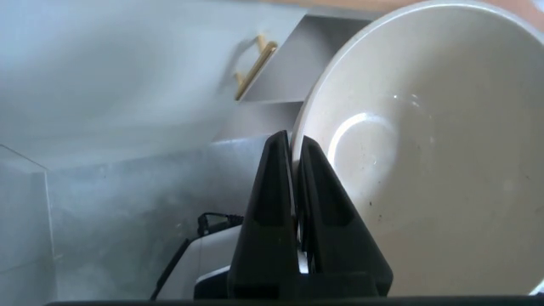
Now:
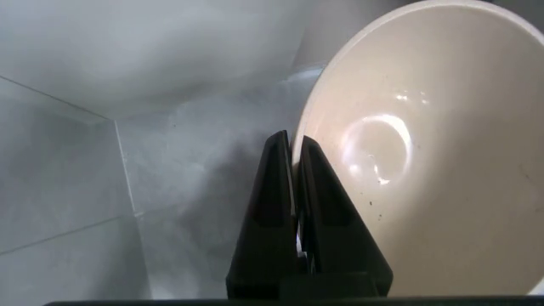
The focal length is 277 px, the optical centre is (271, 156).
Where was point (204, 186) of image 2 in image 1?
[126, 230]
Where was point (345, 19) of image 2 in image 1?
[249, 110]
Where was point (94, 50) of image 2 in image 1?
[78, 133]
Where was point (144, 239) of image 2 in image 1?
[60, 280]
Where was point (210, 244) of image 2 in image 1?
[127, 282]
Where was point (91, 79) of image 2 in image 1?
[59, 146]
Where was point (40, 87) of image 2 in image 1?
[14, 150]
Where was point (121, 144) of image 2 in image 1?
[49, 190]
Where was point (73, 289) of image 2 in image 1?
out of view
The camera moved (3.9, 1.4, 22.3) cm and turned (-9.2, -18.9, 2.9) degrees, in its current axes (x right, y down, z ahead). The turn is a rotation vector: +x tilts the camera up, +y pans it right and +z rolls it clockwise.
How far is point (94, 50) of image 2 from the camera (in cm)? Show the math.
Same point in image 1: (78, 133)
Lens distortion: small
Without the rotation = (78, 133) rotated by (9.2, 18.9, -2.9) degrees = (187, 100)
Shift in x = 187 - 94 = 93 px
Pixels from centre = 187 - 271 = -84 px
Depth = (focal length × move right - pixels from centre × move ahead) / shift = (277 × 3.9 - (-84) × 22.3) / 93 = (1080.3 - (-1873.2)) / 93 = 2953.5 / 93 = 31.8 cm
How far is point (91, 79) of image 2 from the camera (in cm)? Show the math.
Same point in image 1: (59, 146)
Lens distortion: small
Without the rotation = (59, 146) rotated by (9.2, 18.9, -2.9) degrees = (175, 113)
Shift in x = 175 - 91 = 84 px
Pixels from centre = 175 - 271 = -96 px
Depth = (focal length × move right - pixels from centre × move ahead) / shift = (277 × 3.9 - (-96) × 22.3) / 84 = (1080.3 - (-2140.8)) / 84 = 3221.1 / 84 = 38.3 cm
